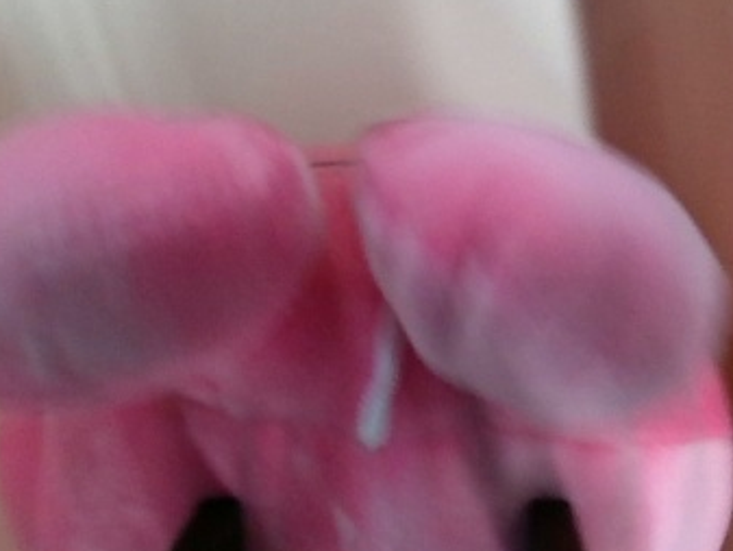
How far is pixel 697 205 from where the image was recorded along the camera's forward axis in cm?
25.7

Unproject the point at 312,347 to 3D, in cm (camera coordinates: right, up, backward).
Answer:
(-0.9, -1.3, -15.3)

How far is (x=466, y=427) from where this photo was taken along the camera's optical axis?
0.502 feet

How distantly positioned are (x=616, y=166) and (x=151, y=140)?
78mm

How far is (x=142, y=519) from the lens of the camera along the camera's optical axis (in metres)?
0.163

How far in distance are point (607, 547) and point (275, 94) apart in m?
0.157

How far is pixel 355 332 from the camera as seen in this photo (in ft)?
0.497

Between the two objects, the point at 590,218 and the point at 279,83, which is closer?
the point at 590,218

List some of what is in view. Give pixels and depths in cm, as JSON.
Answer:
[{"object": "toy", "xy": [505, 255], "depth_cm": 12.9}]

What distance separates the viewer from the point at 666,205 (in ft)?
0.461

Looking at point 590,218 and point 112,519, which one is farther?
point 112,519

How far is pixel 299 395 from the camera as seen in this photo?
0.153 metres

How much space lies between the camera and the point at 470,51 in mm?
241

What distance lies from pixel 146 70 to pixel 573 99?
126 millimetres

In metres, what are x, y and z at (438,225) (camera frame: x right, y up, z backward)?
(0.012, 0.008, -0.133)

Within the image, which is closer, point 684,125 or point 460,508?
point 460,508

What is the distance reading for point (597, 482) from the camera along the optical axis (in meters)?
0.160

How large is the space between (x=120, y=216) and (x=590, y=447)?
0.094 m
